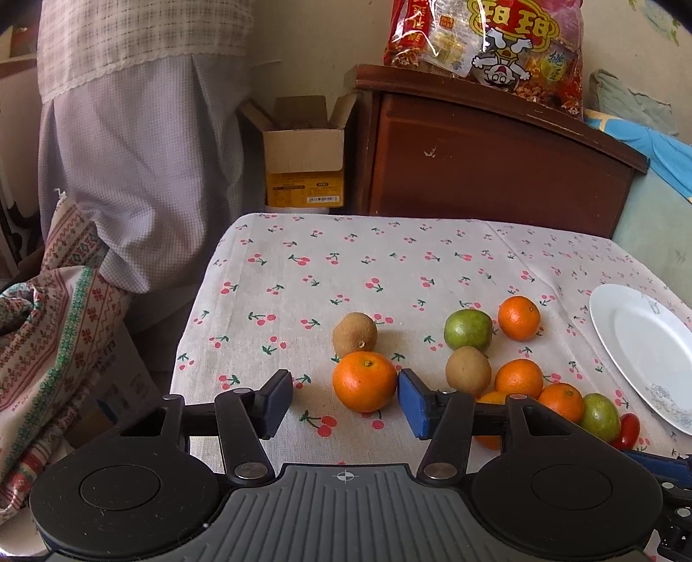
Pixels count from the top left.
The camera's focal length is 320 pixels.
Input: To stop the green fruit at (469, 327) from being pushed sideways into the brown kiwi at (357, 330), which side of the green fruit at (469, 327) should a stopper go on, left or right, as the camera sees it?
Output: Left.
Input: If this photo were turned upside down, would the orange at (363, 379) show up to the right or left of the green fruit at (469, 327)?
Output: Right.
